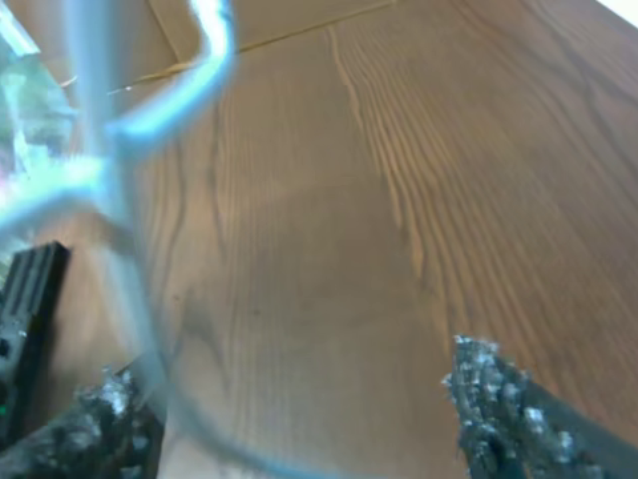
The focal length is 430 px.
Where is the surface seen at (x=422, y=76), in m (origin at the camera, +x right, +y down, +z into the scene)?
(0.135, -0.215, 0.573)

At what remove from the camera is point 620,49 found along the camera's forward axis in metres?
0.517

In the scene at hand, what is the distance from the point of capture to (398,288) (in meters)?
0.389

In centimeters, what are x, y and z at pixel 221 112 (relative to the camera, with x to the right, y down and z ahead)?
(-14.5, -18.8, 63.1)

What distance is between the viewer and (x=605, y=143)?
1.436 feet

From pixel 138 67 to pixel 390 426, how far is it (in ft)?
2.316

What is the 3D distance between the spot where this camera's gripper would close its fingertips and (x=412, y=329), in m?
0.283

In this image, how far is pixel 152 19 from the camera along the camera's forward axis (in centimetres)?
68.1

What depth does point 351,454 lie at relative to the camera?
31.5cm

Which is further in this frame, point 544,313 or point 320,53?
point 320,53

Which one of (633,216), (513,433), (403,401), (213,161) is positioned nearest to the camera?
(513,433)

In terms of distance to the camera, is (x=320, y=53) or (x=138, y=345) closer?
(x=138, y=345)

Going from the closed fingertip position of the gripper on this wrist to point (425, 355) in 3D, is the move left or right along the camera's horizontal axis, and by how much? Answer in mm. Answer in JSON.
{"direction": "right", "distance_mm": 89}

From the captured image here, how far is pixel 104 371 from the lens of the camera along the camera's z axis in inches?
15.88

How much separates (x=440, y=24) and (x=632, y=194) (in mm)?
382

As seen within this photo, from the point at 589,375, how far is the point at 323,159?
33.7 cm

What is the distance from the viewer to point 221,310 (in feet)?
1.366

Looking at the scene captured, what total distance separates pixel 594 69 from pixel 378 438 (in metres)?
0.476

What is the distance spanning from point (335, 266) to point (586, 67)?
0.384 meters

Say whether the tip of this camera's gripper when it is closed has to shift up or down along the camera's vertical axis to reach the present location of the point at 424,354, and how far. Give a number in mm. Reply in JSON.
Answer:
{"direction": "down", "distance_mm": 57}

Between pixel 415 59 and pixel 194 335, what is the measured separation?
0.465m

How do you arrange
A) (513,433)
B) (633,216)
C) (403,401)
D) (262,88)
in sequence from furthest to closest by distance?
(262,88)
(633,216)
(403,401)
(513,433)

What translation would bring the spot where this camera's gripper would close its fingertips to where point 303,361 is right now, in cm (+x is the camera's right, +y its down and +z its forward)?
(-0.9, 6.9, 27.2)

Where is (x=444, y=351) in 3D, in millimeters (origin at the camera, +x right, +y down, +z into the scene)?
(99, 89, 346)

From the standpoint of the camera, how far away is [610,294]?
13.60 inches

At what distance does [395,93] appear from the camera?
563mm

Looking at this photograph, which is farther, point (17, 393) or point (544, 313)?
point (17, 393)
